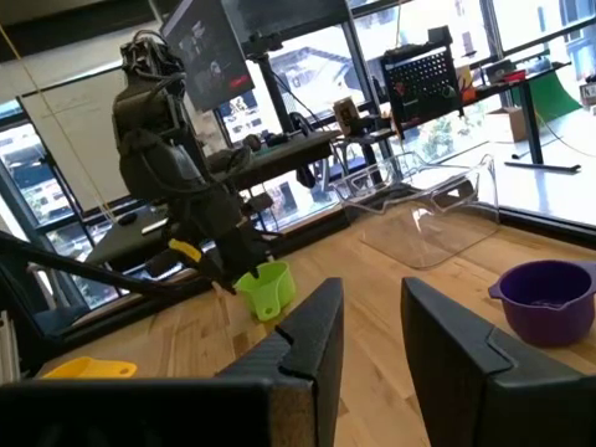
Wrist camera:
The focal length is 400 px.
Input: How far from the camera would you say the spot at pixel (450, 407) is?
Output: 6.9 centimeters, roughly.
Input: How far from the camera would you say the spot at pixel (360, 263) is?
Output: 61.7 centimeters, roughly.
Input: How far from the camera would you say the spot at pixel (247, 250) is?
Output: 54.9 centimeters, roughly.
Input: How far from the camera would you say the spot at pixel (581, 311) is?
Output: 29.7 centimeters, roughly.
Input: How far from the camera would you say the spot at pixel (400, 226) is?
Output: 69.4 centimeters, roughly.
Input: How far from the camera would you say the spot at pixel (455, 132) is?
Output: 339.0 centimeters, roughly.
